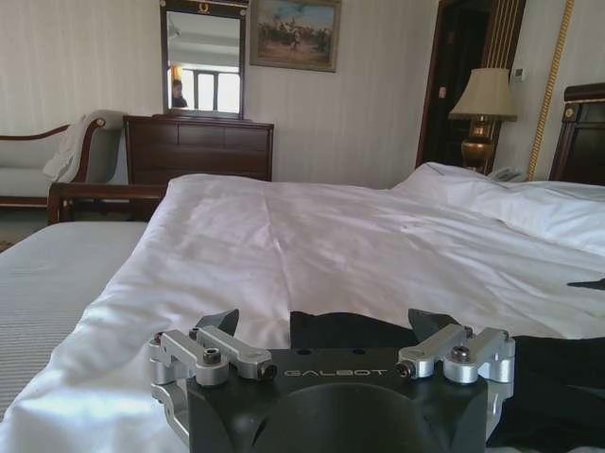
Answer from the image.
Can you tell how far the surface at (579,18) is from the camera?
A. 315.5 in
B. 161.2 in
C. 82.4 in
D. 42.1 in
C.
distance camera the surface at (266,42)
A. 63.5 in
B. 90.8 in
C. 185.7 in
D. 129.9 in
D.
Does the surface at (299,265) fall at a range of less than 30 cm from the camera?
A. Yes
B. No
B.
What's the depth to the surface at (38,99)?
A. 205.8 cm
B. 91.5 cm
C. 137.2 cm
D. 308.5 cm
D.
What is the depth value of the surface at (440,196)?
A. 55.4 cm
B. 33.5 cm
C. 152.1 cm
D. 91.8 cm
C.
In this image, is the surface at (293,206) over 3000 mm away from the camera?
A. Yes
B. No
B.
